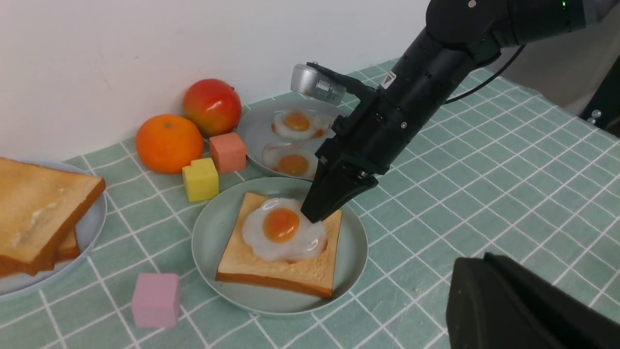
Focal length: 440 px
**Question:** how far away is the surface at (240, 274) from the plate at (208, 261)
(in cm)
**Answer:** around 4.7 centimeters

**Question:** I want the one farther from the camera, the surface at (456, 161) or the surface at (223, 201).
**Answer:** the surface at (456, 161)

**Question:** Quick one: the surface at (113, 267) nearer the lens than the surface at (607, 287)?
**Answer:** yes

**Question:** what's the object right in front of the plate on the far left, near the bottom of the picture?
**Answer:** it's a small pink block.

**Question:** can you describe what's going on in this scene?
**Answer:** a black robot gripper is reaching down to a fried egg on a slice of toast, on a round plate. around it are more toast, two more fried eggs, some fruit and a few small colored blocks. everything sits on a green surface with a white grid pattern.

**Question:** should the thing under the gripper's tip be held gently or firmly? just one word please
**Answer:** gently

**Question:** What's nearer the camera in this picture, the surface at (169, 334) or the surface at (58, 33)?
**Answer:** the surface at (169, 334)

